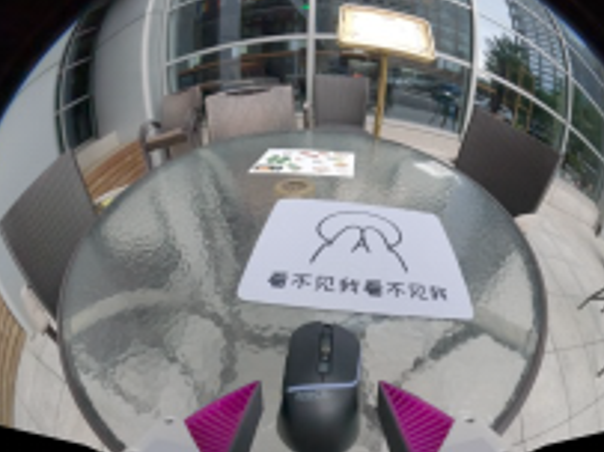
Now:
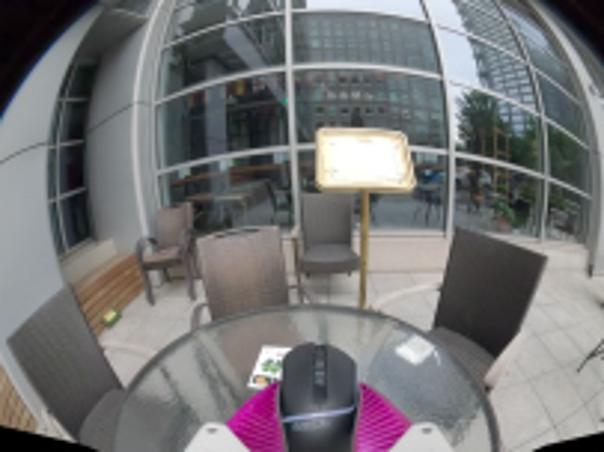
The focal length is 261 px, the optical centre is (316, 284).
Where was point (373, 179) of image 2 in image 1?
[394, 46]
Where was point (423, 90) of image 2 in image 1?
[452, 14]
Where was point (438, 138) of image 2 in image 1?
[463, 54]
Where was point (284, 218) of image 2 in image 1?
[295, 100]
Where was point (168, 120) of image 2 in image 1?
[180, 22]
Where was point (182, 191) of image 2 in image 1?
[191, 81]
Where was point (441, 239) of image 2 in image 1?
[456, 140]
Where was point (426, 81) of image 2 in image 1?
[456, 8]
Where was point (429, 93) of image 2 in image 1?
[458, 18]
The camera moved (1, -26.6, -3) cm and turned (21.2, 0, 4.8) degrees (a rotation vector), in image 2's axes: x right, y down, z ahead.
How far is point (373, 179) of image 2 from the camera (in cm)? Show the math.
In image 1: (394, 46)
Lens distortion: too large to triangulate
Estimated depth ~ 103.6 cm
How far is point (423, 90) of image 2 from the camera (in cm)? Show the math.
In image 1: (452, 14)
Lens distortion: too large to triangulate
Estimated depth ~ 213.9 cm
